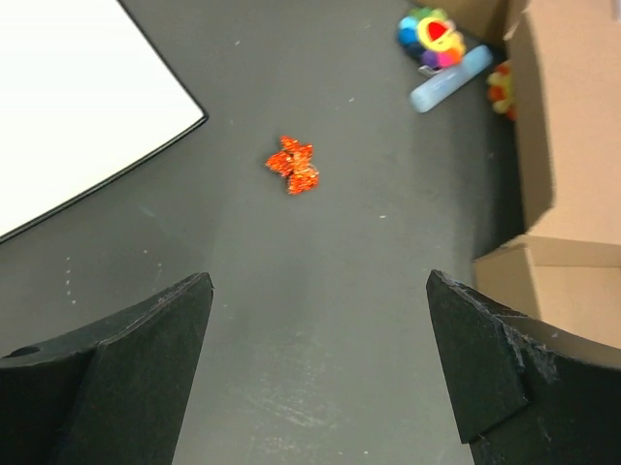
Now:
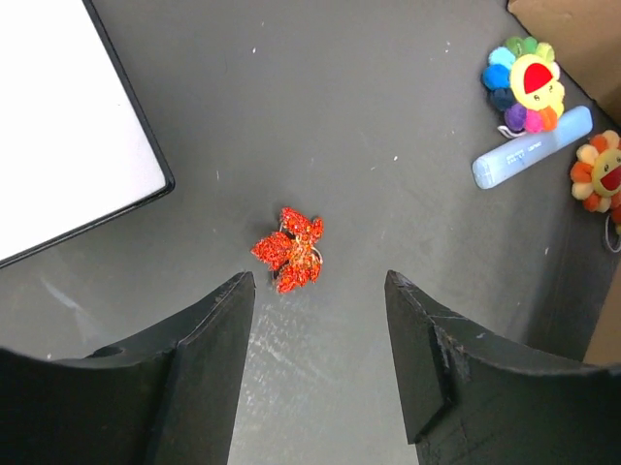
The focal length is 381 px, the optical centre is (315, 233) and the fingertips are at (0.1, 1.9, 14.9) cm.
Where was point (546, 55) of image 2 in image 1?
[441, 16]
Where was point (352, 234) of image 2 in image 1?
[335, 153]
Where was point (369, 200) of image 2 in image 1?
[340, 129]
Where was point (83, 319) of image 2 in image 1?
[161, 223]
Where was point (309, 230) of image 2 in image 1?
[302, 150]
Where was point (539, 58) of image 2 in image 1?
[436, 18]
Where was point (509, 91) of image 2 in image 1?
[420, 42]
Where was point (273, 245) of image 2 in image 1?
[279, 160]
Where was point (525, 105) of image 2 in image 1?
[434, 48]
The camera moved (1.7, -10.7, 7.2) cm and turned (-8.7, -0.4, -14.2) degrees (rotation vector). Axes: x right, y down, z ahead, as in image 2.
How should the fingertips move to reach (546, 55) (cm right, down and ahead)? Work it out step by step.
Same point in image 1: (441, 16)
Lens distortion: small
Corrected for the turn = (441, 16) rotated by (8.7, 0.4, 14.2) degrees = (519, -25)
Parallax in y = -25 - 55 = -80 px
Pixels from centre = -25 - 233 = -258 px
Depth = (focal length * move down - pixels from centre * move ahead) / parallax = (381 * (-10.7) - (-258) * 7.2) / (-80) = (-4076.7 - (-1857.6)) / (-80) = -2219.1 / (-80) = 27.7 cm
Right of the camera ≈ 17.1 cm
Down from the camera ≈ -13.2 cm
Offset = (right, down, depth) - fingertips = (17.1, -13.2, 27.7) - (0.1, 1.9, 14.9) = (17.0, -15.1, 12.8) cm
Would closing now pinch that exact spot? no
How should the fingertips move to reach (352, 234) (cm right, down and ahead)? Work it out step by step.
Same point in image 1: (335, 153)
Lens distortion: small
Corrected for the turn = (335, 153) rotated by (8.7, 0.4, 14.2) degrees = (366, 99)
Parallax in y = 99 - 234 = -135 px
Pixels from centre = 99 - 233 = -134 px
Depth = (focal length * move down - pixels from centre * move ahead) / parallax = (381 * (-10.7) - (-134) * 7.2) / (-135) = (-4076.7 - (-964.8)) / (-135) = -3111.9 / (-135) = 23.1 cm
Right of the camera = (x - centre x) * depth / focal length = (352 - 315) * 23.1 / 381 = 2.2 cm
Down from the camera = (y - centre y) * depth / focal length = (234 - 233) * 23.1 / 381 = 0.1 cm
Offset = (right, down, depth) - fingertips = (2.2, 0.1, 23.1) - (0.1, 1.9, 14.9) = (2.1, -1.8, 8.2) cm
Would closing now pinch that exact spot? no
